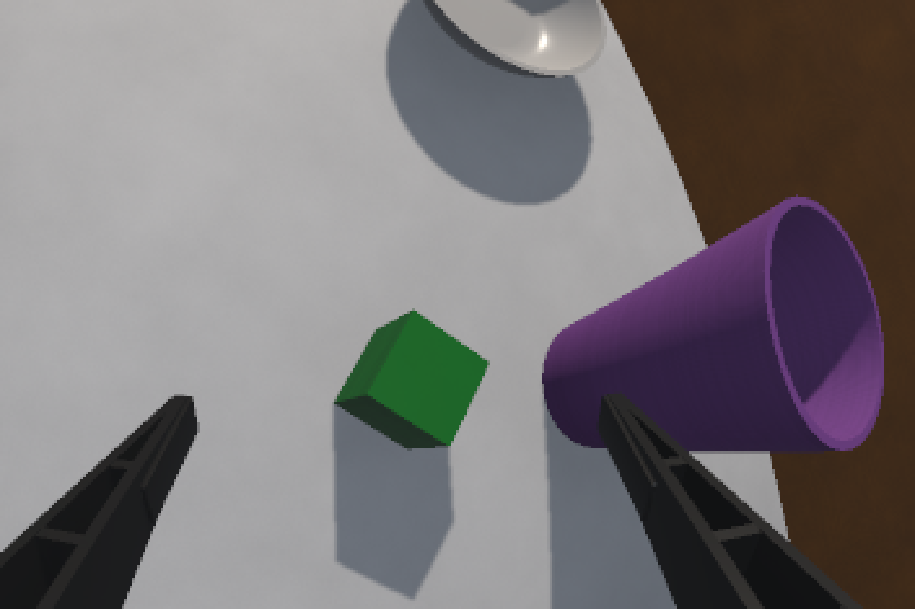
Lining my fingers up with the cup near x=729, y=348 takes a sideways move of nine centimetres to the right.
Lining my fingers up with the point at x=371, y=133 takes a sideways move of one centimetre to the left.
Per the wrist feed, pointing the jaws at the point at x=371, y=133 needs a move up.
Ignoring sideways offset, the block near x=413, y=382 is ahead of the fingertips along the gripper's pointing direction by five centimetres.
